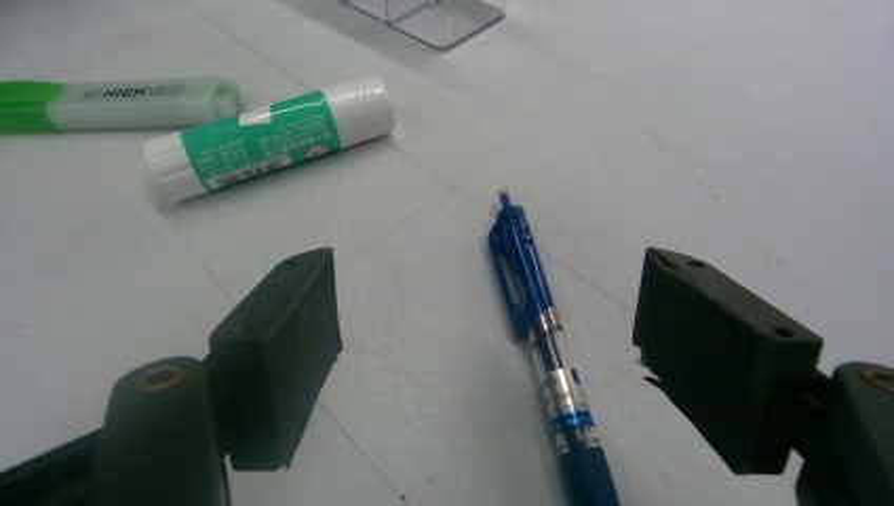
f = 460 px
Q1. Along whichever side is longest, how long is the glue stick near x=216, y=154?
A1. The estimated length of the glue stick near x=216, y=154 is 9.2cm.

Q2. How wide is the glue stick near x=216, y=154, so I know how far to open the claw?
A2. The breadth of the glue stick near x=216, y=154 is about 2.4cm.

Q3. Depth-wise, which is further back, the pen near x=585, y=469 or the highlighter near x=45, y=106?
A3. For the pen near x=585, y=469 versus the highlighter near x=45, y=106, the deeper object is the highlighter.

